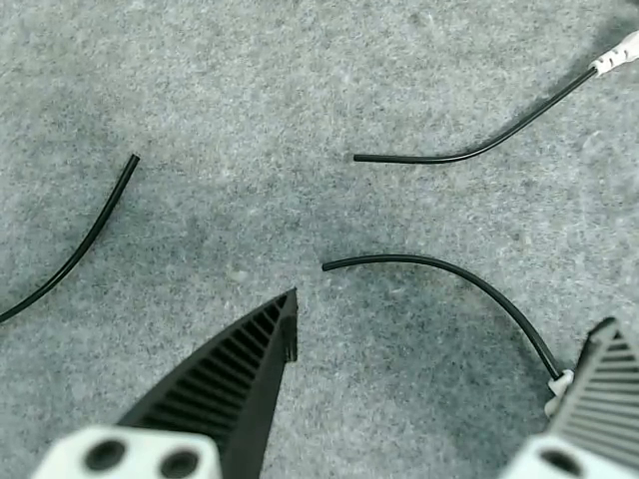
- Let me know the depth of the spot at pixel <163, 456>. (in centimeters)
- 7.0cm
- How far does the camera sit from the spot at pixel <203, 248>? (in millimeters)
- 225mm
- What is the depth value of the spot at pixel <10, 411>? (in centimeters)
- 22.3cm
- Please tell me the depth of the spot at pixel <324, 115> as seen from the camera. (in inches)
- 9.1in
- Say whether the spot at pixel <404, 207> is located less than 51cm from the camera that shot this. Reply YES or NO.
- YES
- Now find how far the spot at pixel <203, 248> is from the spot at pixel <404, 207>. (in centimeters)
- 10.2cm
